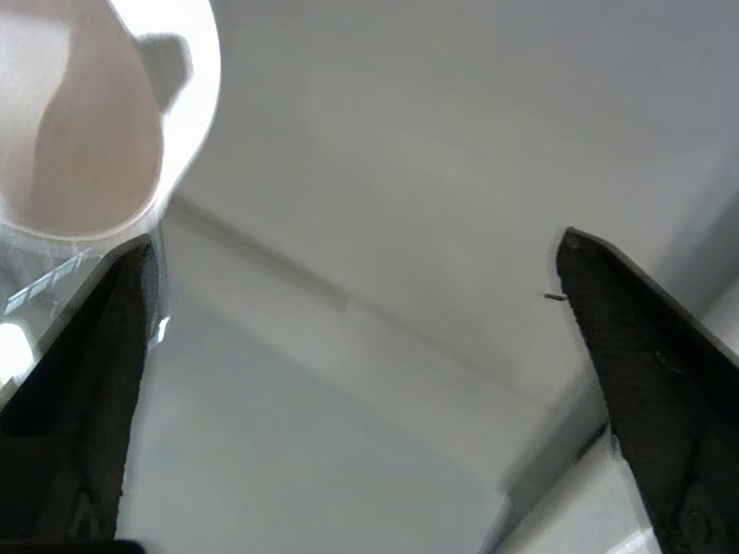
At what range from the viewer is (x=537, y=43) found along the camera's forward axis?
229 mm

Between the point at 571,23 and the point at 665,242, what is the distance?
3.89 inches

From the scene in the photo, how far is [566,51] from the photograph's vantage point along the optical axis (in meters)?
0.226

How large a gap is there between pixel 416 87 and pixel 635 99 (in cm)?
8.9

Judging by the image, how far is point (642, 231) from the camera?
0.840 ft

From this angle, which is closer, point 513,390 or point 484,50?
point 484,50

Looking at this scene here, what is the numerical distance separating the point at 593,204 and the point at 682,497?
0.192 m

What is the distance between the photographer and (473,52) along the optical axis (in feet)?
0.800

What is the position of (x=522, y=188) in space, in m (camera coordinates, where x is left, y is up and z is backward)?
(-0.068, 0.040, -0.270)

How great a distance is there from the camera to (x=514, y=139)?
0.846 ft

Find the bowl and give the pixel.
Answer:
[40, 99]

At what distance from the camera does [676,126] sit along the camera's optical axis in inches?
8.82

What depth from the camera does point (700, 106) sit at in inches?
8.52

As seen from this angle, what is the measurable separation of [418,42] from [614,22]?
0.077m

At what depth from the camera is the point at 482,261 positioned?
0.306 m

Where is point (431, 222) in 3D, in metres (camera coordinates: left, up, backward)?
(-0.031, 0.028, -0.306)
